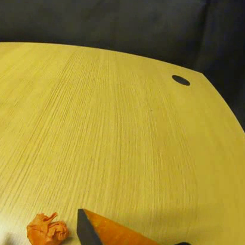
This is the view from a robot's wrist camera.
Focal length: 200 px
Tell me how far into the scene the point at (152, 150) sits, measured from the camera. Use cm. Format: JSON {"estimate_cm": 26.9}
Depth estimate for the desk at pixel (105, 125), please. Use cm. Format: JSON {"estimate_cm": 28.5}
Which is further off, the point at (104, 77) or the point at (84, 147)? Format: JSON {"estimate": "point at (104, 77)"}
